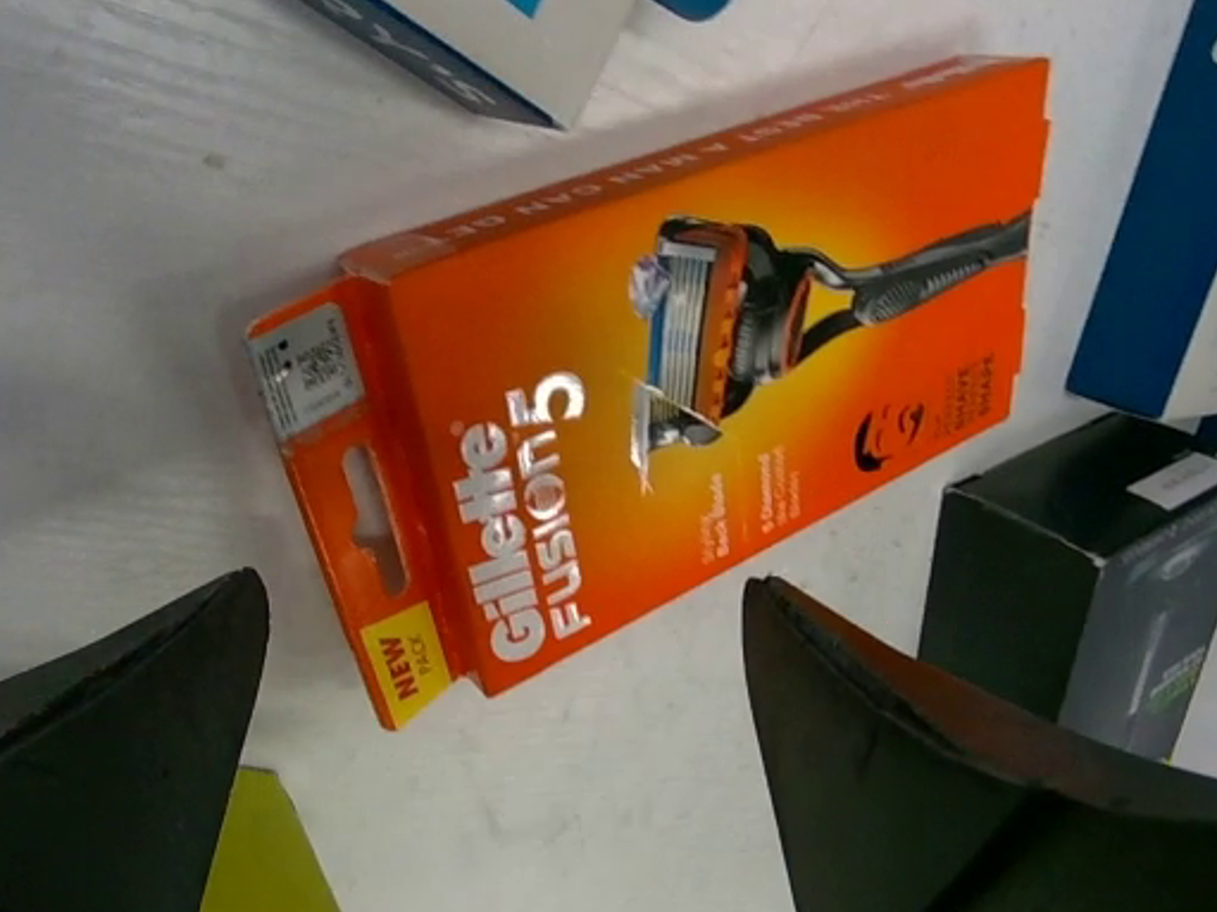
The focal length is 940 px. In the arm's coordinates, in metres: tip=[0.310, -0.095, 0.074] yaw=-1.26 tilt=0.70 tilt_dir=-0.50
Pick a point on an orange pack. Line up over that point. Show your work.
Orange pack: at (603, 382)
Spot straight below the gripper: (392, 482)
Offset right in the picture ~ 0.044 m
Offset up in the picture ~ 0.015 m
Picture right, in the arm's axes = (cos(yaw), sin(yaw)) = (cos(-1.26), sin(-1.26)) = (0.306, -0.952)
Picture up, in the arm's axes = (-sin(yaw), cos(yaw)) = (0.952, 0.306)
Move = offset right * picture right + offset up * picture up = 0.044 * (0.306, -0.952) + 0.015 * (0.952, 0.306) = (0.028, -0.037) m
New position = tip + move = (0.310, -0.095) + (0.028, -0.037) = (0.338, -0.132) m
Distance to move = sqrt(0.028**2 + (-0.037)**2) = 0.046 m
Lined up to begin with (within 0.02 m)? 0.046 >= 0.02, so no
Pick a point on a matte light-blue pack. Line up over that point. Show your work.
Matte light-blue pack: at (1196, 322)
Spot straight below the gripper: (392, 482)
Offset right in the picture ~ 0.258 m
Offset up in the picture ~ 0.002 m
Picture right, in the arm's axes = (cos(yaw), sin(yaw)) = (cos(-1.26), sin(-1.26)) = (0.306, -0.952)
Picture up, in the arm's axes = (-sin(yaw), cos(yaw)) = (0.952, 0.306)
Move = offset right * picture right + offset up * picture up = 0.258 * (0.306, -0.952) + 0.002 * (0.952, 0.306) = (0.081, -0.245) m
New position = tip + move = (0.310, -0.095) + (0.081, -0.245) = (0.391, -0.340) m
Distance to move = sqrt(0.081**2 + (-0.245)**2) = 0.258 m
Lined up to begin with (within 0.02 m)? 0.258 >= 0.02, so no
